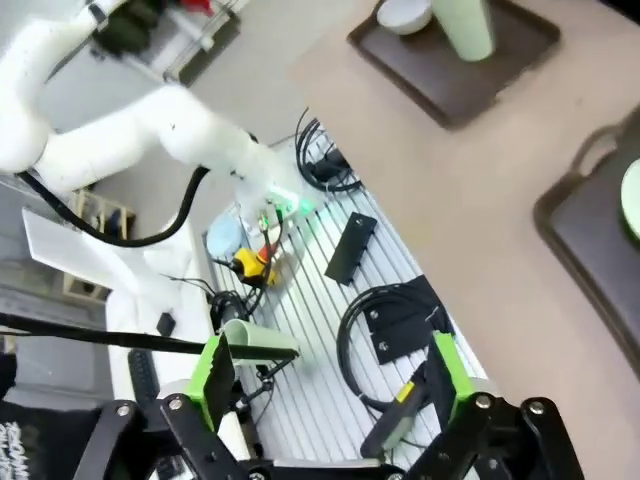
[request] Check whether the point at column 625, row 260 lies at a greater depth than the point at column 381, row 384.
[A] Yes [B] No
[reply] [B] No
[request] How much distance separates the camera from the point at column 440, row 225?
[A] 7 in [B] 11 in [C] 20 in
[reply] [C] 20 in
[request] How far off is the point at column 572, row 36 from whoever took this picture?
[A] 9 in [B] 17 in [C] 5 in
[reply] [B] 17 in
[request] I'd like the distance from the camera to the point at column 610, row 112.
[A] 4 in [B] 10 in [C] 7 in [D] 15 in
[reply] [D] 15 in
